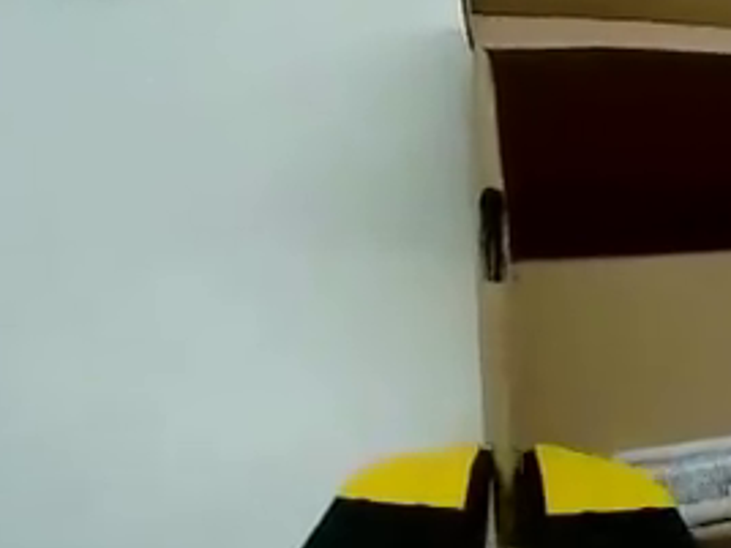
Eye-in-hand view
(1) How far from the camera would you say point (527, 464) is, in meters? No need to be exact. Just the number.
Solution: 0.10
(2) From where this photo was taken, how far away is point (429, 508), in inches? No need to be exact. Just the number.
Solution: 3
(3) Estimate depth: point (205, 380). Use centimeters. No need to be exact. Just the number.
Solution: 23
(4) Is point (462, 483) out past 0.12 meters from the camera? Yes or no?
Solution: no
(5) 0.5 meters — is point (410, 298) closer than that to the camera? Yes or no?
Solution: yes
